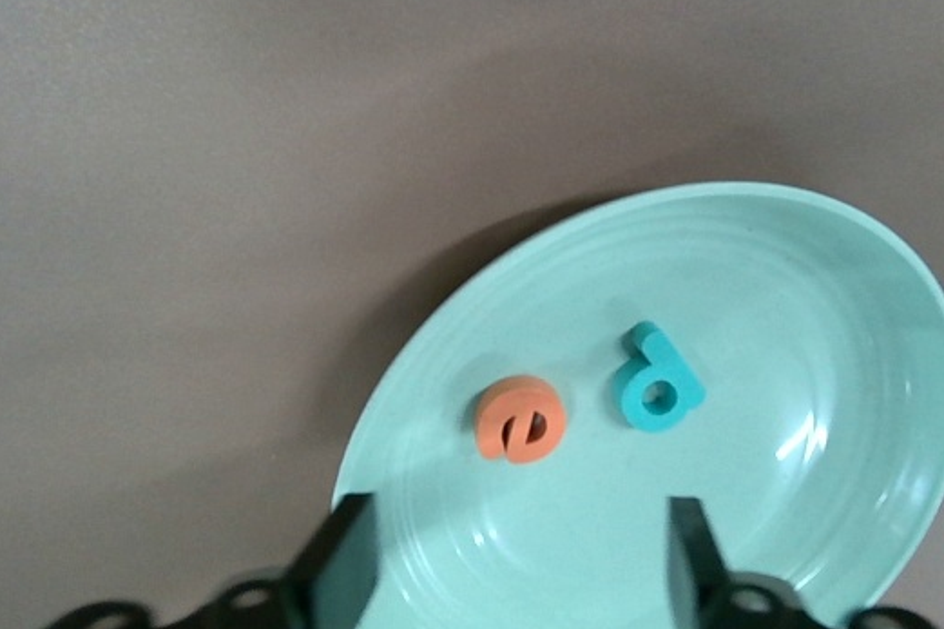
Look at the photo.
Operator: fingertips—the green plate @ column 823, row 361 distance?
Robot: Approx. 11.6cm
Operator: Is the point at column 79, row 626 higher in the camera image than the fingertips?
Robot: No
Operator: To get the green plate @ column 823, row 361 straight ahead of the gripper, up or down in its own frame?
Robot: Up
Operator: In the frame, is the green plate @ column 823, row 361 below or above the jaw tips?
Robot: Above
